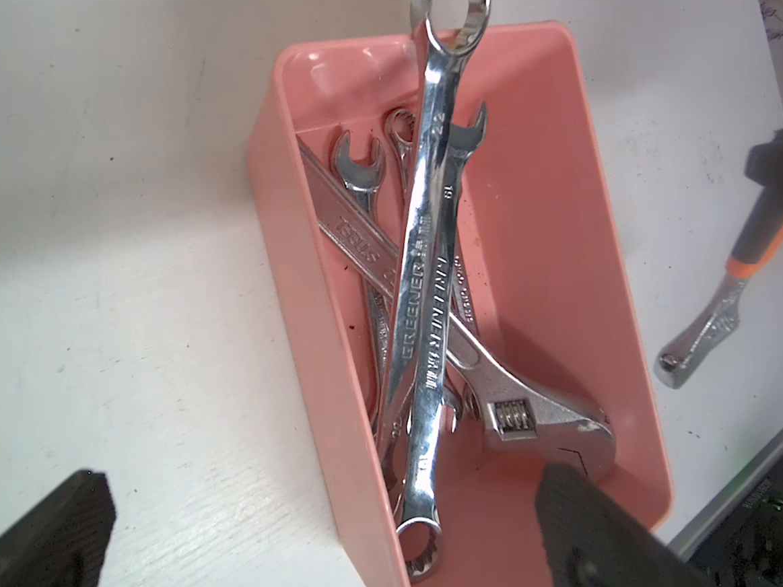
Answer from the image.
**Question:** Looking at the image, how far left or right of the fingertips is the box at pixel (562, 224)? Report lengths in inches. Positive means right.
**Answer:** +5.0

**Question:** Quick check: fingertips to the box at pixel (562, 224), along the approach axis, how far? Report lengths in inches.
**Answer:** 6.2

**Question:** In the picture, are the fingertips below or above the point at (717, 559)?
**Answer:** above

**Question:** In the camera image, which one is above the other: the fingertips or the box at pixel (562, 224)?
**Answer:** the box at pixel (562, 224)

